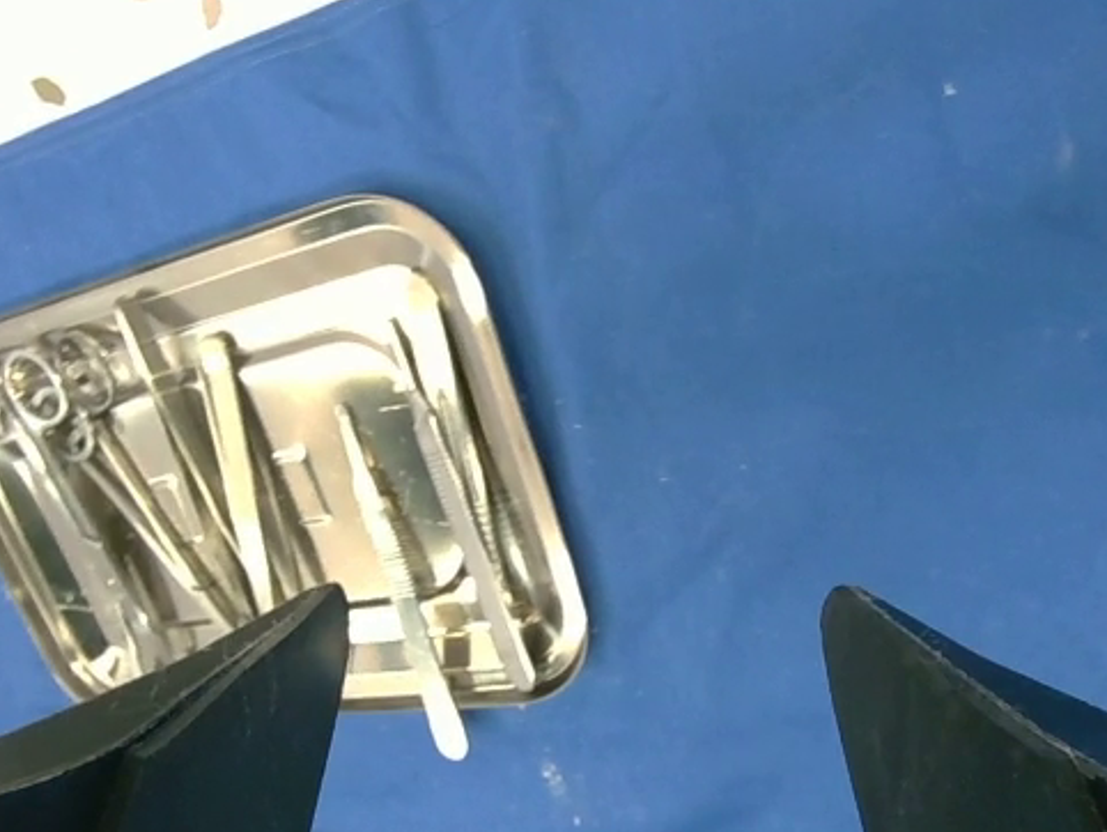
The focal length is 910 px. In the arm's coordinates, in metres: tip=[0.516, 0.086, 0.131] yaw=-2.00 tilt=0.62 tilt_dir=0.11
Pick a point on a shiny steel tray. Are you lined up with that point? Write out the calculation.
Shiny steel tray: at (276, 412)
Where the gripper would land if lowered straight down: (727, 427)
Offset right in the picture ~ -0.146 m
Offset up in the picture ~ -0.007 m
Picture right, in the arm's axes = (cos(yaw), sin(yaw)) = (cos(-2.00), sin(-2.00)) = (-0.416, -0.909)
Picture up, in the arm's axes = (-sin(yaw), cos(yaw)) = (0.909, -0.416)
Move = offset right * picture right + offset up * picture up = -0.146 * (-0.416, -0.909) + (-0.007) * (0.909, -0.416) = (0.054, 0.136) m
Goal = tip + move = (0.516, 0.086) + (0.054, 0.136) = (0.570, 0.222) m
Length of the move = sqrt(0.054**2 + 0.136**2) = 0.146 m
Lined up (within 0.02 m)? 0.146 >= 0.02, so no
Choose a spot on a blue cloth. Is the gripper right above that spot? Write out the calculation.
Blue cloth: at (887, 244)
Where the gripper would land if lowered straight down: (727, 427)
Offset right in the picture ~ 0.037 m
Offset up in the picture ~ 0.049 m
Picture right, in the arm's axes = (cos(yaw), sin(yaw)) = (cos(-2.00), sin(-2.00)) = (-0.416, -0.909)
Picture up, in the arm's axes = (-sin(yaw), cos(yaw)) = (0.909, -0.416)
Move = offset right * picture right + offset up * picture up = 0.037 * (-0.416, -0.909) + 0.049 * (0.909, -0.416) = (0.029, -0.054) m
Goal = tip + move = (0.516, 0.086) + (0.029, -0.054) = (0.545, 0.032) m
Length of the move = sqrt(0.029**2 + (-0.054)**2) = 0.061 m
Lined up (within 0.02 m)? 0.061 >= 0.02, so no
